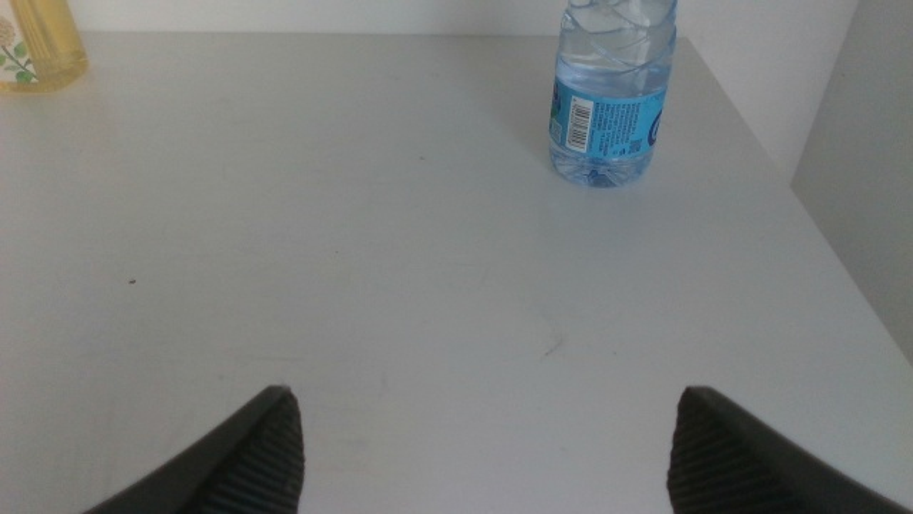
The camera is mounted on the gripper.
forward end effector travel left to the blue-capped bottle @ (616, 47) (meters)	0.261
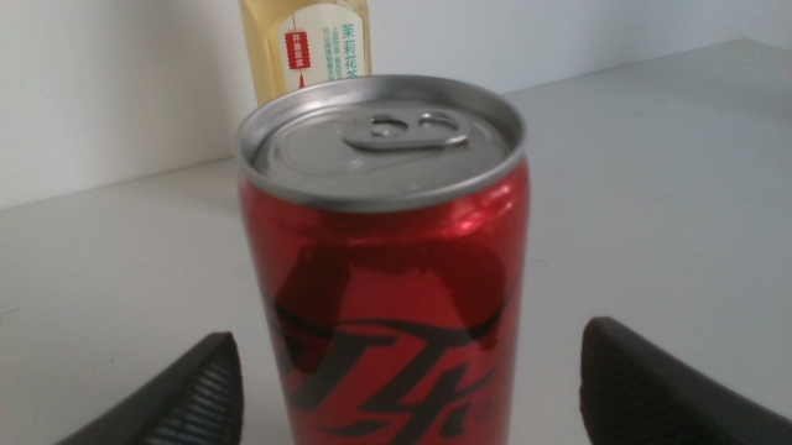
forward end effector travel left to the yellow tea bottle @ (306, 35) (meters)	0.190
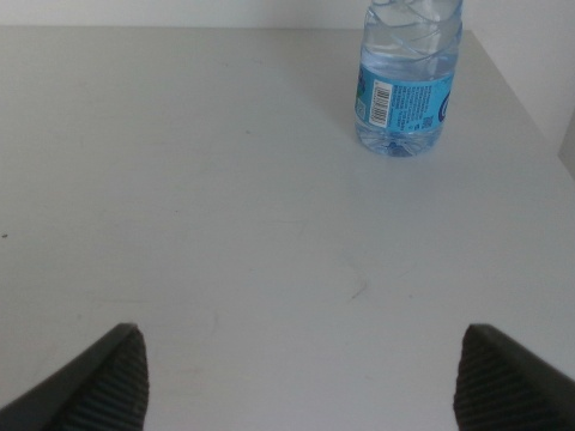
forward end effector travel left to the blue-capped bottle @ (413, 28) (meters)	0.259
